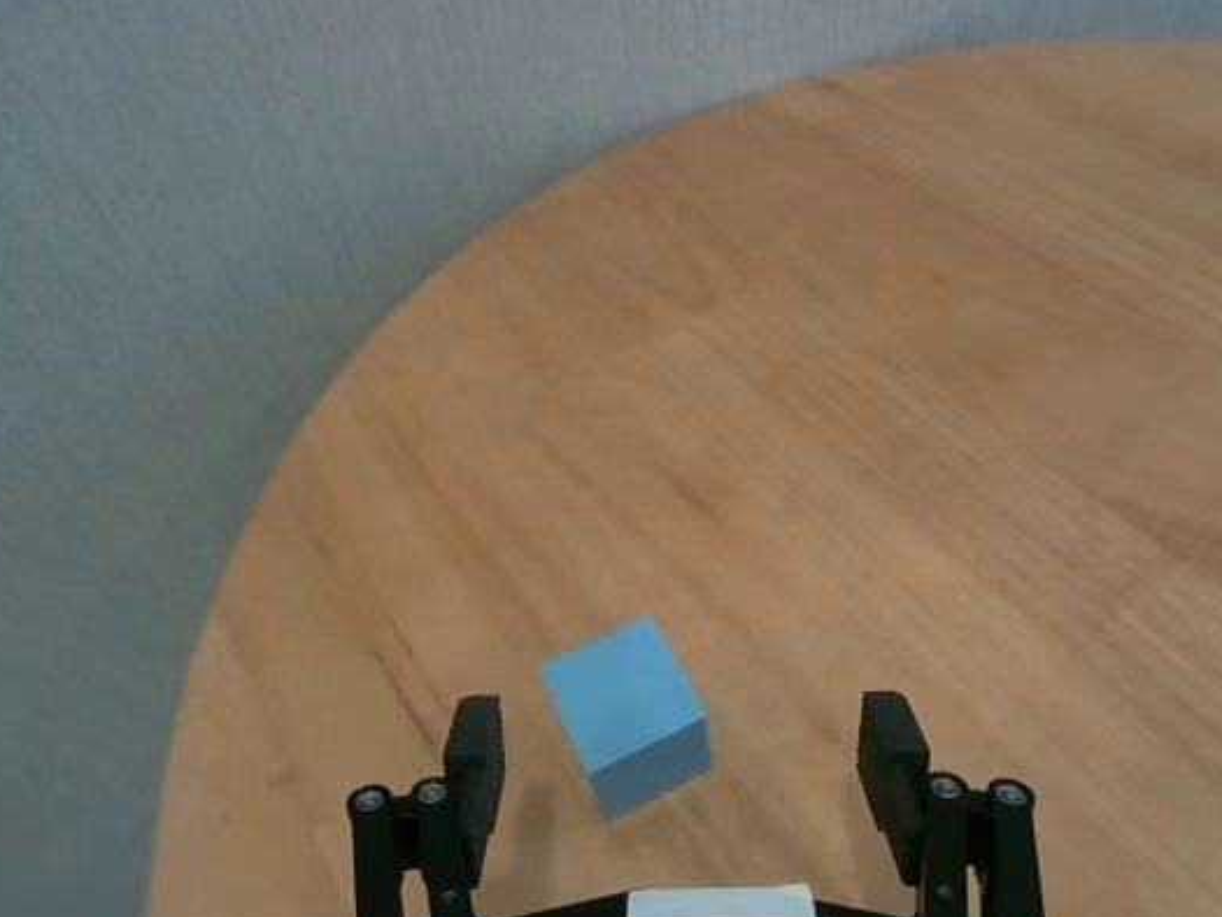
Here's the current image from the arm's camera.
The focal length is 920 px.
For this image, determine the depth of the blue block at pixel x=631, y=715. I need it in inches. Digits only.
8.1
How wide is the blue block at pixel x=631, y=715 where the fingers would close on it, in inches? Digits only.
1.2
